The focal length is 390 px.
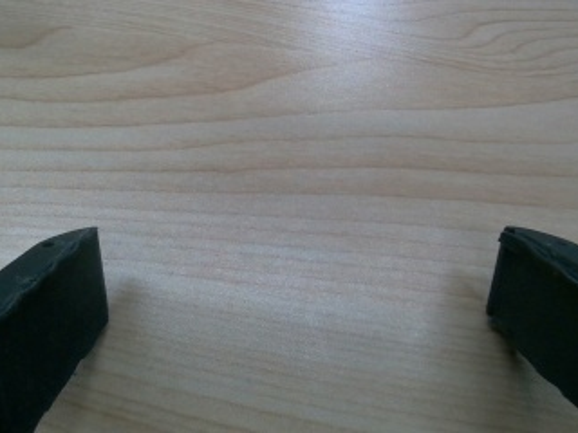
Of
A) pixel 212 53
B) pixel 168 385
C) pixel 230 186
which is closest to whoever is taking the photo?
pixel 168 385

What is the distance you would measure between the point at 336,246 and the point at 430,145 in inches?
1.79

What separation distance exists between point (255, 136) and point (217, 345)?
6.2 cm

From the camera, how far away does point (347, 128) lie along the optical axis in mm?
123

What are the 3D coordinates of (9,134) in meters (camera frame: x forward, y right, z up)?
(0.116, -0.087, 0.026)

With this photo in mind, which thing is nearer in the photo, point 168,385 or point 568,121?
point 168,385

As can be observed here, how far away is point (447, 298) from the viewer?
10.1 centimetres

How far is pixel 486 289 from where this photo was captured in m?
0.10

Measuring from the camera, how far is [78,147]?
115 millimetres

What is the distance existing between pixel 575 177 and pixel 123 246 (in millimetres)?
130

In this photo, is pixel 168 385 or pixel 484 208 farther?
pixel 484 208

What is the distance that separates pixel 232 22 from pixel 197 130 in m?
0.05

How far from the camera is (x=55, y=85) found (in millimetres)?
125

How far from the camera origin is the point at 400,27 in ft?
0.48

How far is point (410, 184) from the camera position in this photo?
0.379 feet

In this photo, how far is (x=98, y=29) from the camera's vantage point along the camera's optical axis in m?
0.14

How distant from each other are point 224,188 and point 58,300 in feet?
0.18

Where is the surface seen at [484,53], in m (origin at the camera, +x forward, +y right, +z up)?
(0.141, 0.068, 0.057)

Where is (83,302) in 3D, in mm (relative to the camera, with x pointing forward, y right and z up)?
(74, -40, -17)

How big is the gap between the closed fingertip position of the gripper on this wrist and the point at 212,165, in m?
0.03

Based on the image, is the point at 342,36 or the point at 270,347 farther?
the point at 342,36

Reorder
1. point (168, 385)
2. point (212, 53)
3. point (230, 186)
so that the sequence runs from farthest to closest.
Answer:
point (212, 53) > point (230, 186) > point (168, 385)

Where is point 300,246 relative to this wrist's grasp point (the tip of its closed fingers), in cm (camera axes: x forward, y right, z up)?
(-0.7, 0.2, -0.2)

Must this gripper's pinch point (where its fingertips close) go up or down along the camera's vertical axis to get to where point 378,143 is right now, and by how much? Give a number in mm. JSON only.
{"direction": "up", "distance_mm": 29}

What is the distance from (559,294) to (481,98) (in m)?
0.08

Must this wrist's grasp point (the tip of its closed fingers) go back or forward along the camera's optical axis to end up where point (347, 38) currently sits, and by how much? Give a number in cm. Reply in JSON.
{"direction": "forward", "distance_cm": 2.9}

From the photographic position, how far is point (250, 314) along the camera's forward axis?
9.7 centimetres
